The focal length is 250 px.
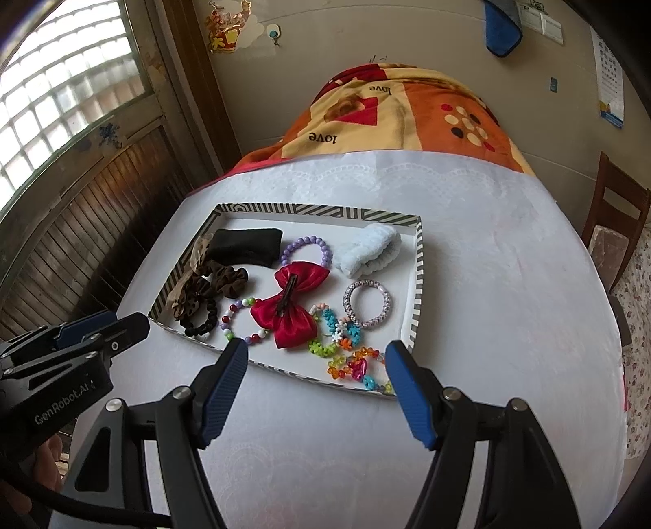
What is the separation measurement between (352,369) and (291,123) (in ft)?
2.369

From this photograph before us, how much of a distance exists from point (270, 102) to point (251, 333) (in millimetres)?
688

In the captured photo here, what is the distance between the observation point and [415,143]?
375mm

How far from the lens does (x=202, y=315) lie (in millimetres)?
315

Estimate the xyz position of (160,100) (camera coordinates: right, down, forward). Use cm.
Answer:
(-40.8, -47.1, 43.8)

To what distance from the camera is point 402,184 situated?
35.8 centimetres

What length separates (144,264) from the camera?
41.2 centimetres

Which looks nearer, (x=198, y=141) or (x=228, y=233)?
(x=228, y=233)

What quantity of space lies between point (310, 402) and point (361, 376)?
0.058 meters

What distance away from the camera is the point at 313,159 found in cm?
41.6

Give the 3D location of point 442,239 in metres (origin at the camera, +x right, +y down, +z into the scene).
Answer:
(0.187, -0.057, 0.328)

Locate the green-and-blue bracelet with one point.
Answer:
(336, 332)

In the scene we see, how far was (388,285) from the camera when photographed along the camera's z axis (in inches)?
11.65

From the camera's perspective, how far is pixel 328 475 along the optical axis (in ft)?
0.599

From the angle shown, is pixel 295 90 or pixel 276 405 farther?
pixel 295 90

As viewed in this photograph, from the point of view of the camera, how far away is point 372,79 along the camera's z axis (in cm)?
47.4

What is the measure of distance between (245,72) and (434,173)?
62.6 centimetres

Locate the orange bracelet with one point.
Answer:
[358, 368]

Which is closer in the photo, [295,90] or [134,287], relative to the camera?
[134,287]
